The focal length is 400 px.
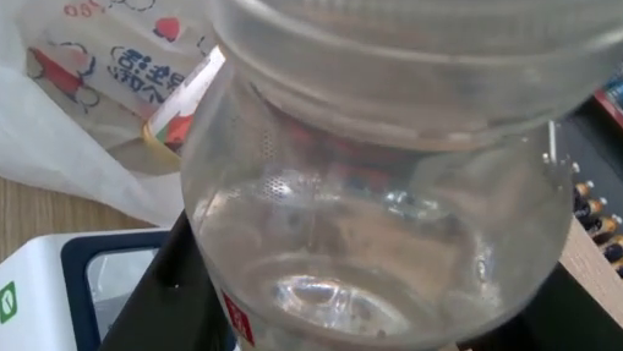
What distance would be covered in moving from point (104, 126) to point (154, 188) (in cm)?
9.8

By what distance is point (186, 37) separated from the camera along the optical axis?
397 millimetres

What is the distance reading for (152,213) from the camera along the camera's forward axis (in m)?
0.274

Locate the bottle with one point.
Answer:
(386,197)

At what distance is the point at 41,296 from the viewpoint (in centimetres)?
18.5

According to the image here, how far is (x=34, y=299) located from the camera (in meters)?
0.185

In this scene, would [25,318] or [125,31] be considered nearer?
[25,318]

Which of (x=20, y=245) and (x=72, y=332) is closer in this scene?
(x=72, y=332)

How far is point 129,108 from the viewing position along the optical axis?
1.225 ft

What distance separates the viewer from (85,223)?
27.7 centimetres

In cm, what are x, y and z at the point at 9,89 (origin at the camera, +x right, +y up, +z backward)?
(-16.4, 4.7, -21.3)

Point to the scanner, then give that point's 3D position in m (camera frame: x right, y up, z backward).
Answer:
(70,307), at (-0.115, -0.063, -0.186)

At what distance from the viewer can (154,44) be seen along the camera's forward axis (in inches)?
15.33

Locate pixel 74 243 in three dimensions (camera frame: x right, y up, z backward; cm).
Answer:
(-12.3, -3.6, -20.4)

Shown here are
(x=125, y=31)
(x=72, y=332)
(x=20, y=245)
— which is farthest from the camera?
(x=125, y=31)

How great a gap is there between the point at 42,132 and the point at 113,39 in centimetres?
17.0

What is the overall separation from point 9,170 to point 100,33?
0.542 ft

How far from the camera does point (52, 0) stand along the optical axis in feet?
0.962

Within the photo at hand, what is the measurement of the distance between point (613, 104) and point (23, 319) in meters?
2.138
